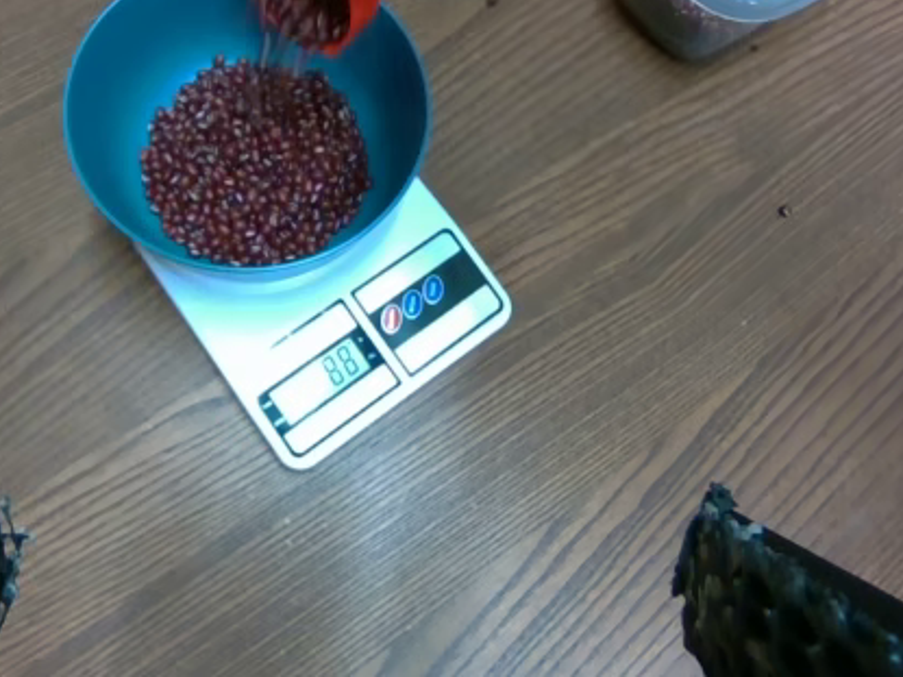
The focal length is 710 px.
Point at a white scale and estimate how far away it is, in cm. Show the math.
Position in the image: (329, 340)
Opposite edges: (217, 366), (443, 210)
Size in the image = √((443 - 217)² + (366 - 210)²) = 275 px
Physical size ≈ 15.1 cm
Depth = focal length · physical size / size in the image = 710 · 15.1 / 275 = 39.0 cm
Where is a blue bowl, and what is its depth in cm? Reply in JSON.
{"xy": [183, 20], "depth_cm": 36.5}
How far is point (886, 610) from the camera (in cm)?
6.5
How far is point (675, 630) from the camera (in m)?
0.361
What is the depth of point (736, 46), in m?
0.476
